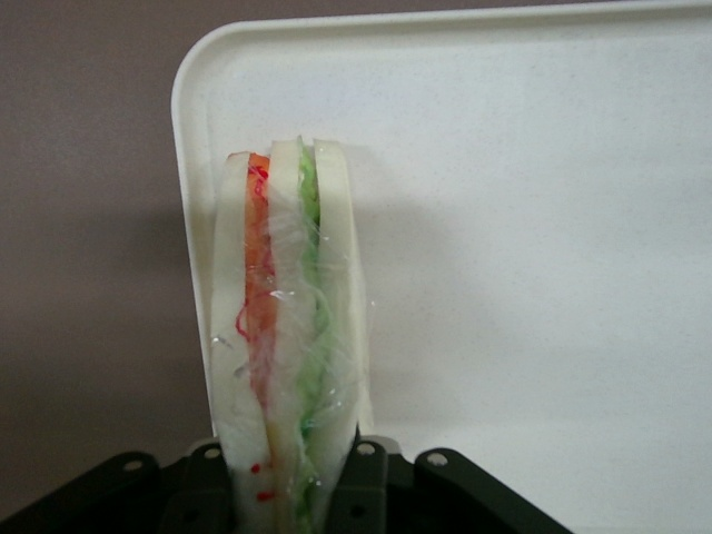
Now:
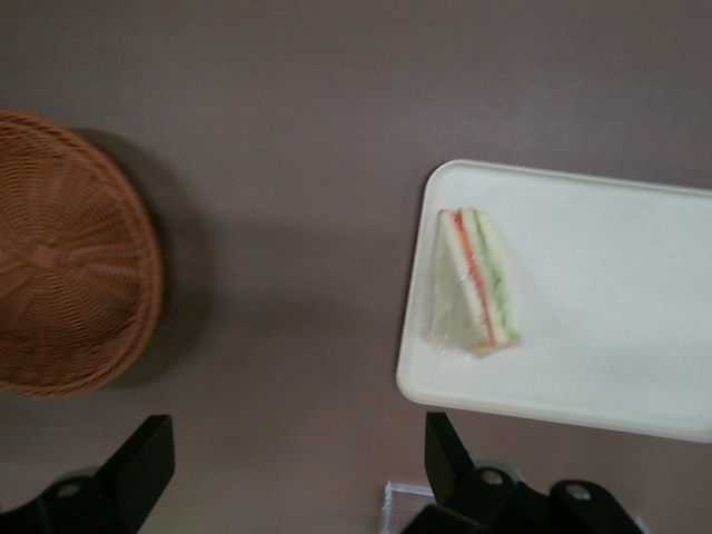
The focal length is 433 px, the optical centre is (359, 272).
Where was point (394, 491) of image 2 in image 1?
out of view
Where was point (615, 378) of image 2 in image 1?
[684, 470]
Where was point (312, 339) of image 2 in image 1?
[42, 469]
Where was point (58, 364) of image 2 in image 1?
out of view
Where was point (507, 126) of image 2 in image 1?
out of view
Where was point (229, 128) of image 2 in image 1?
out of view
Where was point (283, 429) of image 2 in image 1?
out of view
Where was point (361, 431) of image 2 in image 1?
out of view
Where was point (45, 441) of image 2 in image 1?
out of view
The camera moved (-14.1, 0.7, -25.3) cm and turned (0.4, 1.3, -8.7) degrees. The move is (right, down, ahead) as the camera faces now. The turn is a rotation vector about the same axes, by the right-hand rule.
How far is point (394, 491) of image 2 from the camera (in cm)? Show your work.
Match in image 1: out of view, so can't triangulate
Estimated depth ≈ 51.7 cm
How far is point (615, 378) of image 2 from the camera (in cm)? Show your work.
Match in image 1: (684, 470)
Lens distortion: small
Corrected for the turn = (684, 470) rotated by (-0.4, -1.3, 8.7) degrees = (637, 516)
Shift in y = 516 − 378 = 138 px
Pixels from centre = 516 − 272 = 244 px
Depth = (focal length × move down − pixels from centre × move ahead) ÷ shift = (433 × 0.7 − 244 × (-25.3)) ÷ 138 = (303.1 − (-6173.2)) ÷ 138 = 6476.3 ÷ 138 = 46.9 cm
